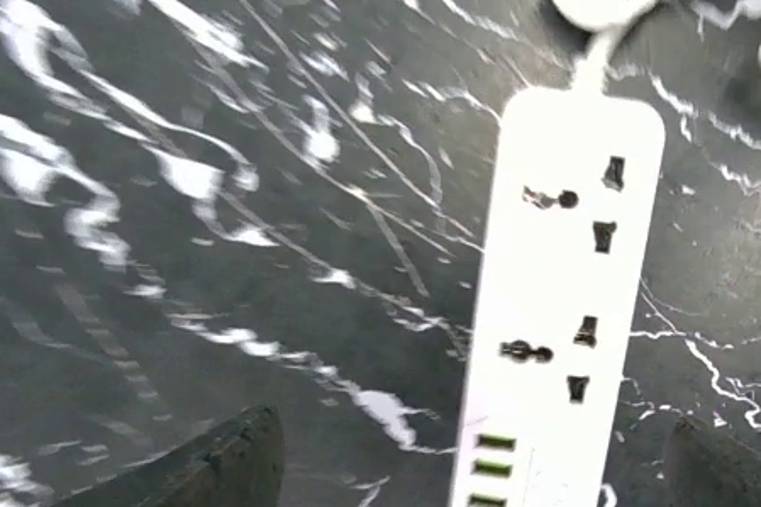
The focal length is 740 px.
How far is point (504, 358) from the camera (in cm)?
23.6
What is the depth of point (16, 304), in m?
0.275
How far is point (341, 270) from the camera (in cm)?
26.3
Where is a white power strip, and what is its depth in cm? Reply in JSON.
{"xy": [583, 139], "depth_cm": 21.8}
